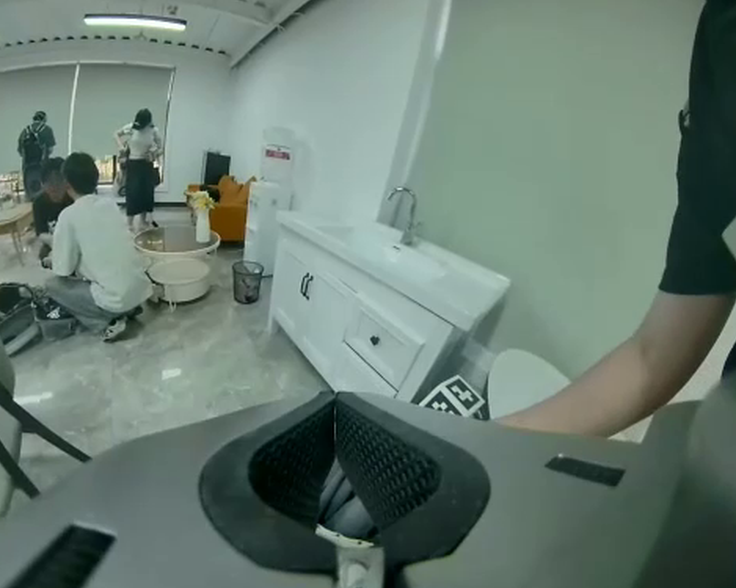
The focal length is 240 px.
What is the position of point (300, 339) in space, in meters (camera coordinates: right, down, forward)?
(-0.357, 0.248, 1.224)

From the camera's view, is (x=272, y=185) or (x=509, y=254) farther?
(x=272, y=185)

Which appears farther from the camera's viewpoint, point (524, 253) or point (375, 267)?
point (524, 253)

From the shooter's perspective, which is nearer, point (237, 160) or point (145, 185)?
point (145, 185)

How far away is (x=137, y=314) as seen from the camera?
3.668 ft

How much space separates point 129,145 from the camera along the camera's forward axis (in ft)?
5.372

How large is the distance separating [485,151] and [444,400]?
1226mm

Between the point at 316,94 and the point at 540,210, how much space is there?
1884 mm

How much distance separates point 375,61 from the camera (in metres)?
1.150

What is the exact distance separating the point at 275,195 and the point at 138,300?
135.5 cm

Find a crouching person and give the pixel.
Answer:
(87,254)

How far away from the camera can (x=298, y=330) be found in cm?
121.6

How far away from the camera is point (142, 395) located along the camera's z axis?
0.793m

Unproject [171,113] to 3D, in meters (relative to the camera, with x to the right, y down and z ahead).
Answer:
(-3.431, -3.275, 2.700)

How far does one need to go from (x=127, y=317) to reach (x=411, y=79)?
2.251 meters

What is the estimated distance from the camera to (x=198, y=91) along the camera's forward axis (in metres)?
2.790

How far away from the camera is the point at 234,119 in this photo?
9.974ft

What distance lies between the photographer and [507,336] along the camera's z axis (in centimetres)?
113.7
